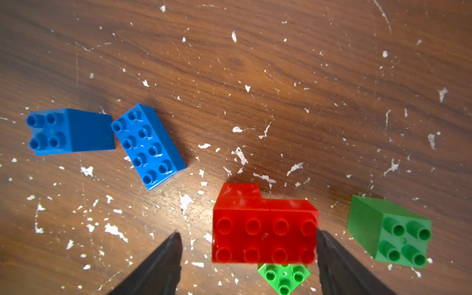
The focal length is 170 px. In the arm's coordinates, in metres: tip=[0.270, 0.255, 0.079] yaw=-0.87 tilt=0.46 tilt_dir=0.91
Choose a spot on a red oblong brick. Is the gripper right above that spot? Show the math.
Red oblong brick: at (264, 237)
Spot straight below the gripper: (244, 243)
Error right in the picture ≈ 0.012 m
Error up in the picture ≈ 0.003 m
Picture right, in the arm's axes = (cos(yaw), sin(yaw)) = (cos(-0.87), sin(-0.87)) = (0.645, -0.764)
Picture up, in the arm's axes = (-sin(yaw), cos(yaw)) = (0.764, 0.645)
Move = error right × picture right + error up × picture up = 0.012 × (0.645, -0.764) + 0.003 × (0.764, 0.645) = (0.010, -0.007) m
New position = tip + move = (0.270, 0.255) + (0.010, -0.007) = (0.280, 0.248) m
Distance to move = √(0.010² + (-0.007)²) = 0.012 m
Lined up (within 0.02 m)? 0.012 < 0.02, so yes
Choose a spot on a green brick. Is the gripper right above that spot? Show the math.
Green brick: at (283, 277)
Spot straight below the gripper: (244, 243)
Error right in the picture ≈ 0.028 m
Error up in the picture ≈ -0.049 m
Picture right, in the arm's axes = (cos(yaw), sin(yaw)) = (cos(-0.87), sin(-0.87)) = (0.645, -0.764)
Picture up, in the arm's axes = (-sin(yaw), cos(yaw)) = (0.764, 0.645)
Move = error right × picture right + error up × picture up = 0.028 × (0.645, -0.764) + (-0.049) × (0.764, 0.645) = (-0.019, -0.053) m
New position = tip + move = (0.270, 0.255) + (-0.019, -0.053) = (0.251, 0.202) m
Distance to move = √((-0.019)² + (-0.053)²) = 0.056 m
Lined up (within 0.02 m)? 0.056 ≥ 0.02, so no
